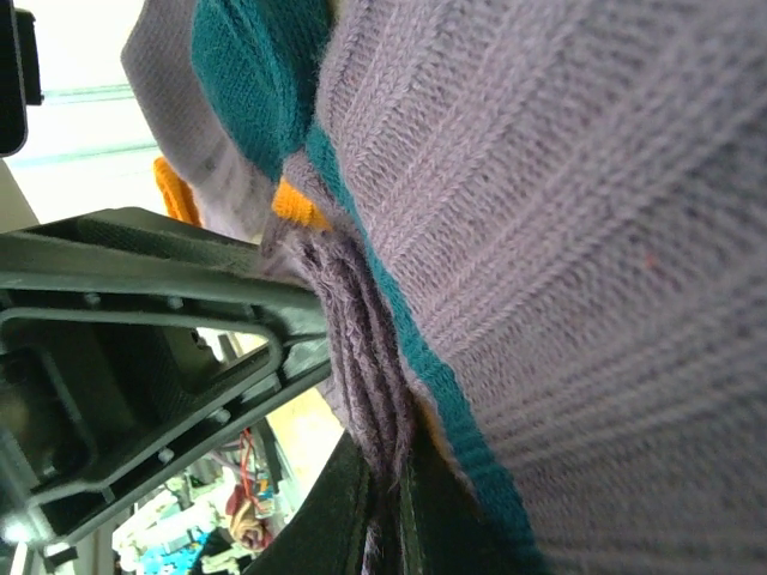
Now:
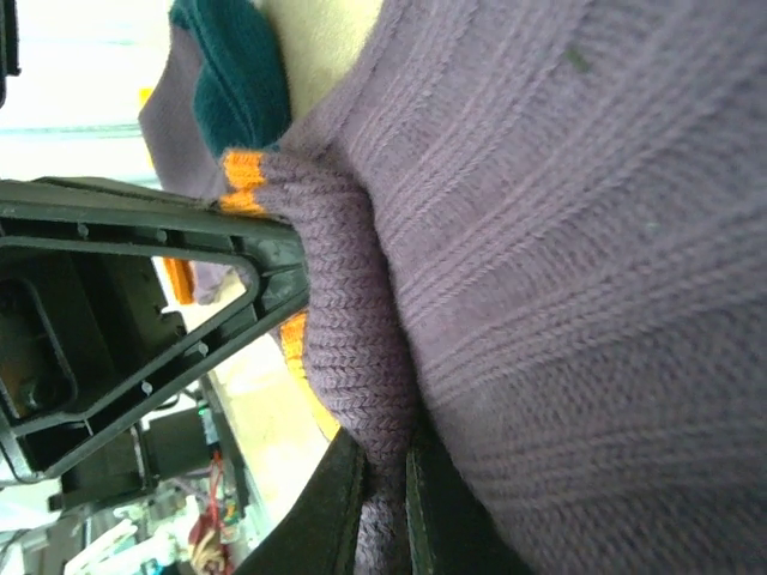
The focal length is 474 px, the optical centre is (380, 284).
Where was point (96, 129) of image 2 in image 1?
[97, 91]
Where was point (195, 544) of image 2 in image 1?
[233, 514]
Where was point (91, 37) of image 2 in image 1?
out of view
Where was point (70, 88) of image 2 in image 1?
[65, 45]
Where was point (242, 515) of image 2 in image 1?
[276, 490]
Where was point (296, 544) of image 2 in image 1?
on the gripper
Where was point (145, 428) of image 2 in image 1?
hidden
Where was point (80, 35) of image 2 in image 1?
out of view
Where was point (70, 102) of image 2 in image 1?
[66, 61]
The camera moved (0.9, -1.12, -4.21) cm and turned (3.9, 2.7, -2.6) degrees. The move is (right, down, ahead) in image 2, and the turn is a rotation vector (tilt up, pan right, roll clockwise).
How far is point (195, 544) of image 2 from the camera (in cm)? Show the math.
Match in image 1: (233, 514)
Lens distortion: small
Without the rotation = (233, 514) rotated by (-3.9, -2.7, 2.6) degrees = (191, 552)
Shift in y = 552 - 544 = 8 px, too small to triangulate
Depth ~ 76.0 cm
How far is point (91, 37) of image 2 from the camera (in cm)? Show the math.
Match in image 1: out of view, so can't triangulate
Depth ~ 58.0 cm
